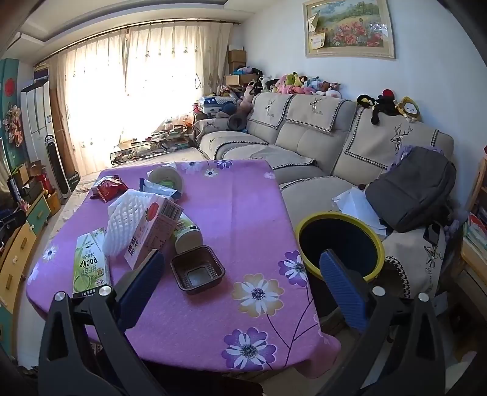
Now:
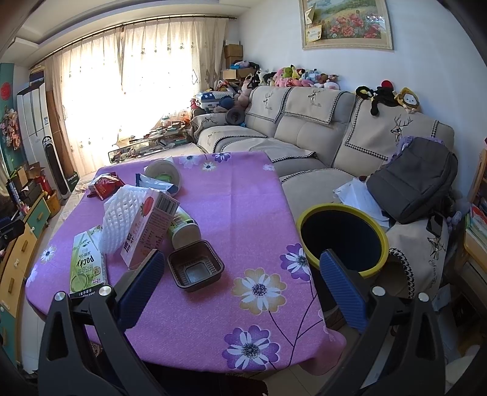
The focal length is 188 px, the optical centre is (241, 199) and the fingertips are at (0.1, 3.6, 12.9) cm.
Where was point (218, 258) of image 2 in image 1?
[219, 263]
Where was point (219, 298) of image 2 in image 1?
[219, 301]
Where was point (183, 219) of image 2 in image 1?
[186, 225]
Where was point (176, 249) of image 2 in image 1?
[179, 253]
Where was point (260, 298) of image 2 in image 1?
[258, 301]
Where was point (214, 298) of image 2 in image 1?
[214, 301]
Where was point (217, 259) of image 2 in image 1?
[218, 263]
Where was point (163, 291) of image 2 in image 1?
[164, 293]
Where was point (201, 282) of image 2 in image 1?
[202, 286]
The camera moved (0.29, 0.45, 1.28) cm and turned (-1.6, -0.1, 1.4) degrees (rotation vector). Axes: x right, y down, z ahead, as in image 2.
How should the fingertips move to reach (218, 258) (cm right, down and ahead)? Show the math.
Match in image 1: (219, 263)
Lens distortion: small
Corrected for the turn = (219, 263) rotated by (1.6, 0.1, -1.4) degrees = (221, 258)
Disparity in x = 221 - 218 = 3 px, too small to triangulate
Depth ≈ 25.0 cm
Right of the camera ≈ -3.2 cm
Down from the camera ≈ 8.2 cm
Offset = (right, down, depth) - fingertips = (-3.2, 8.2, 25.0) - (0.1, 3.6, 12.9) = (-3.3, 4.6, 12.1) cm
Between the fingers? no
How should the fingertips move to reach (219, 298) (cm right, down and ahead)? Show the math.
Match in image 1: (219, 301)
Lens distortion: too large to triangulate
Depth ≈ 22.5 cm
Right of the camera ≈ -2.9 cm
Down from the camera ≈ 13.3 cm
Offset = (right, down, depth) - fingertips = (-2.9, 13.3, 22.5) - (0.1, 3.6, 12.9) = (-3.0, 9.7, 9.6) cm
Between the fingers? no
